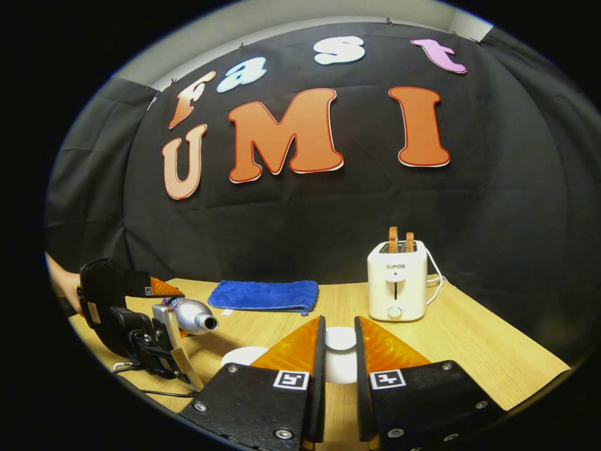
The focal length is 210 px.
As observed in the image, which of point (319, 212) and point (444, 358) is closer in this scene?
point (444, 358)

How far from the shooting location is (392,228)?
1.384 ft

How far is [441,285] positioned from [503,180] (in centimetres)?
43.2

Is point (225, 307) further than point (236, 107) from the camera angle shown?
No

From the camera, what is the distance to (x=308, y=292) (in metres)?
0.531

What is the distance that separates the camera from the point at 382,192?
50.7 cm

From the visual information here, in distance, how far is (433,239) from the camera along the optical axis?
488 millimetres

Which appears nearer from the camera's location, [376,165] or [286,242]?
[376,165]

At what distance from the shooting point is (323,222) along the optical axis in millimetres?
570

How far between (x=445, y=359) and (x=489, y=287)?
0.481m

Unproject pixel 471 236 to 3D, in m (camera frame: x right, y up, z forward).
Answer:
(0.511, -0.035, 0.438)

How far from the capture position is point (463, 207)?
433 mm

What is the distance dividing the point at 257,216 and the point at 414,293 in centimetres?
49.7

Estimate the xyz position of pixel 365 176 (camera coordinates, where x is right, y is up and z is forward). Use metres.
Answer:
(0.175, 0.152, 0.510)

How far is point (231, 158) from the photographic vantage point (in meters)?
0.605

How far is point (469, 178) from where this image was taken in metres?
0.407

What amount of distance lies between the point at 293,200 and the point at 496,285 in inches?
29.99

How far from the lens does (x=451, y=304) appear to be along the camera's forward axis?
1.062 ft

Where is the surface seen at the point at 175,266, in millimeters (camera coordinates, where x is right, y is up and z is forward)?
(-596, -205, 783)

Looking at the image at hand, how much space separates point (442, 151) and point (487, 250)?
38.5cm

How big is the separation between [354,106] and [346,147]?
0.151 m
